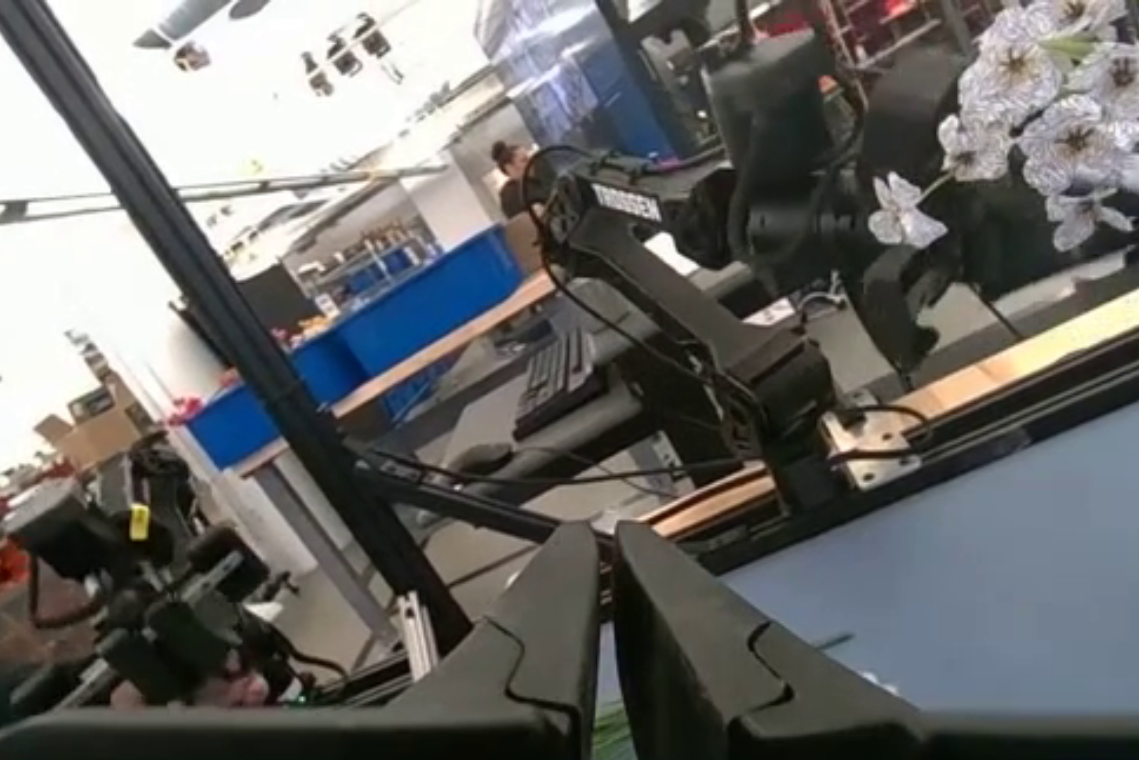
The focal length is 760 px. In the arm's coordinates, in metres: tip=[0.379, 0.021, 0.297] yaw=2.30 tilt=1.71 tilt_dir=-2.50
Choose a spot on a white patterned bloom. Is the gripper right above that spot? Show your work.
White patterned bloom: at (904, 224)
Where the gripper would land: below the picture
Gap right in the picture ~ 0.188 m
Gap up in the picture ~ 0.297 m
Picture right, in the arm's axes = (cos(yaw), sin(yaw)) = (cos(2.30), sin(2.30)) = (-0.666, 0.746)
Picture up, in the arm's axes = (-sin(yaw), cos(yaw)) = (-0.746, -0.666)
Move = gap right * picture right + gap up * picture up = 0.188 * (-0.666, 0.746) + 0.297 * (-0.746, -0.666) = (-0.347, -0.058) m
Goal = tip + move = (0.379, 0.021) + (-0.347, -0.058) = (0.032, -0.037) m
Distance to move = sqrt((-0.347)**2 + (-0.058)**2) = 0.352 m
Lined up (within 0.02 m)? 0.352 >= 0.02, so no
